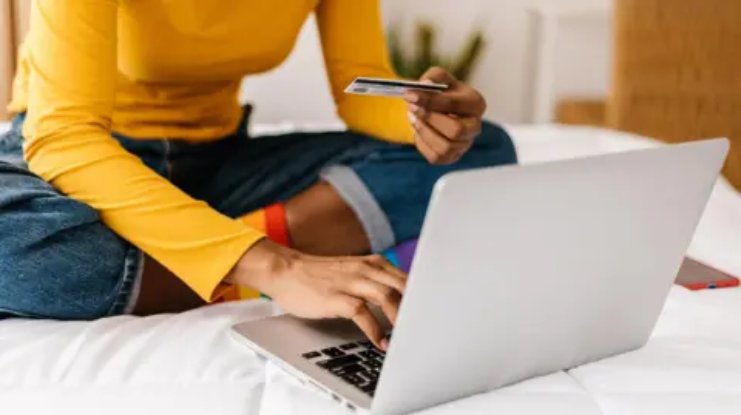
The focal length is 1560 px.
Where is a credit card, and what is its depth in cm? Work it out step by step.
Location: (389, 87)
Edge pixels: (348, 87), (446, 87)
Apparent size = 446 − 348 = 98 px
Actual size ≈ 8.2 cm
Depth = focal length × actual size / apparent size = 1560 × 8.2 / 98 = 130.5 cm
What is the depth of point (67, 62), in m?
1.422
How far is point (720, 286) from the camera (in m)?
1.515
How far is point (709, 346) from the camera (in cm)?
134.8
